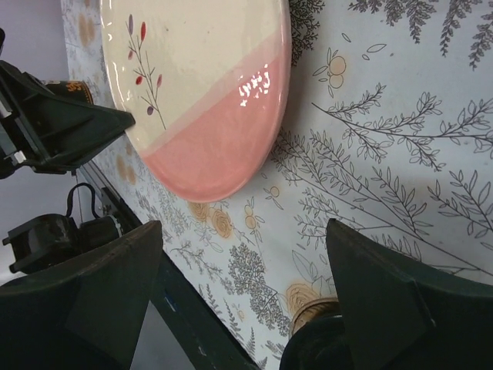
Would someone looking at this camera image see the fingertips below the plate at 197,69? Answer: Yes.
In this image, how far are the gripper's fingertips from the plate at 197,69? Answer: I'd put it at 11.6 cm.
